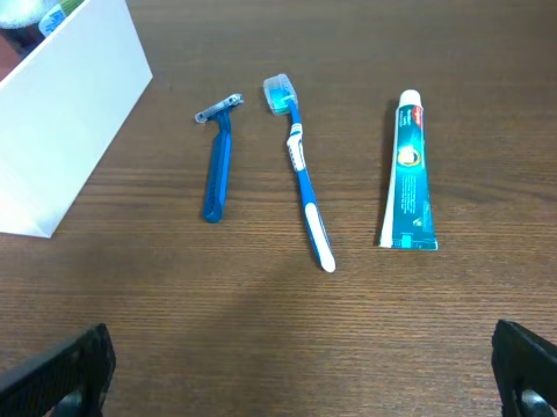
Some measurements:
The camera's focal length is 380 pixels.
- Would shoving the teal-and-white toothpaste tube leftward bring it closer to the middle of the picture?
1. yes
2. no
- 1
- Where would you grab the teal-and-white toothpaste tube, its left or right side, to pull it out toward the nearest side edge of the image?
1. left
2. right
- 2
